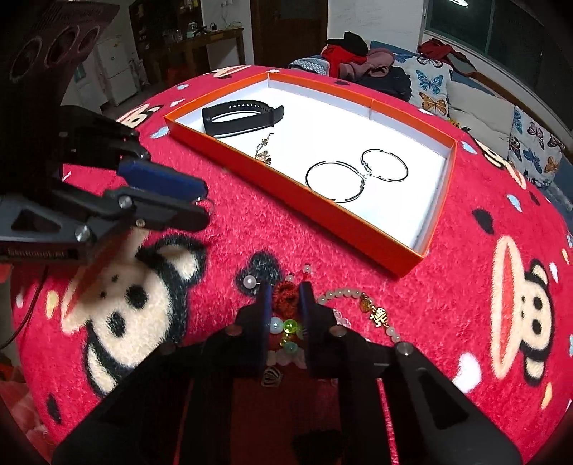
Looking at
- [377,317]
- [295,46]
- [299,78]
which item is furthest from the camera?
[295,46]

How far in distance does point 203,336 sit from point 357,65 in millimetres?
1514

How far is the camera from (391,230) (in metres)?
0.147

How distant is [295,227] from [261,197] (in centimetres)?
3.8

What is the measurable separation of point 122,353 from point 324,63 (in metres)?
1.432

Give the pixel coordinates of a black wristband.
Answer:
(239, 114)

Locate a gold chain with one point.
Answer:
(264, 154)

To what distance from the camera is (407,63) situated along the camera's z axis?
1003 millimetres

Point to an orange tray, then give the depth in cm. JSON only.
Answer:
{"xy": [322, 211], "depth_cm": 13.6}

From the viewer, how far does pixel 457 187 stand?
18.2 cm

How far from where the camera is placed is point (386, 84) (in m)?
0.995

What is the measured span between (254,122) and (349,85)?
0.256 metres

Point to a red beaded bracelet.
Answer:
(287, 303)

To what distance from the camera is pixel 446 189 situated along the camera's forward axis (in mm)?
135

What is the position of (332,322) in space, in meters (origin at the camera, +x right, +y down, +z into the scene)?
(0.019, 0.038, 0.088)

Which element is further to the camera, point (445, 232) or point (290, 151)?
point (290, 151)

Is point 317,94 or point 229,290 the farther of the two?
point 317,94

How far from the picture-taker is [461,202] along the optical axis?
171mm

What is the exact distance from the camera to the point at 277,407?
89mm

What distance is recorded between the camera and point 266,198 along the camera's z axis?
168mm

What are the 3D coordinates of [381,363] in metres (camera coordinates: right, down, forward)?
(0.033, 0.045, 0.061)
